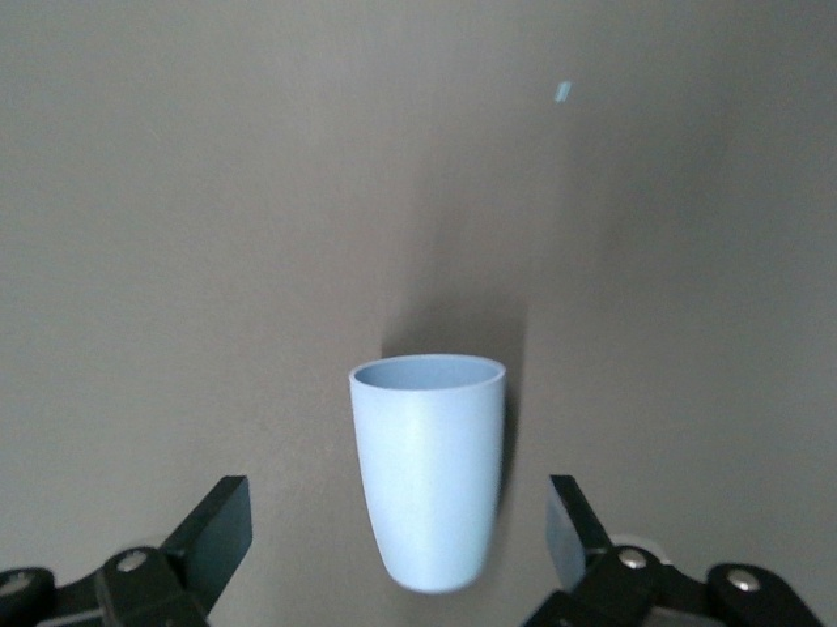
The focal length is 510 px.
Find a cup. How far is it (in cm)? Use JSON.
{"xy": [428, 412], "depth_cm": 23.3}
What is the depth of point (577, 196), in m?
0.294
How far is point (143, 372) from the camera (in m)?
0.298
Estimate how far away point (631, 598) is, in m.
0.092
